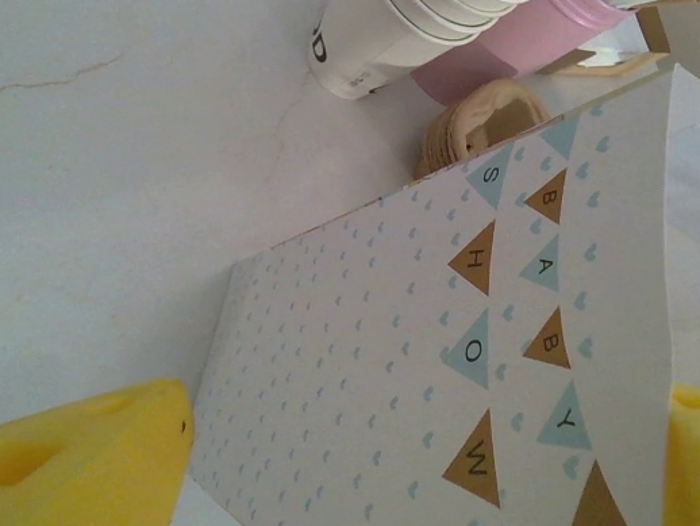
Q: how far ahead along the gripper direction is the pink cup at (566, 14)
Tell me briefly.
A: About 290 mm.
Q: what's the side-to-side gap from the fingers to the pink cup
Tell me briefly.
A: 109 mm to the right, approximately.
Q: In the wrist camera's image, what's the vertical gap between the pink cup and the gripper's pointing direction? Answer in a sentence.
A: Jog 36 mm up.
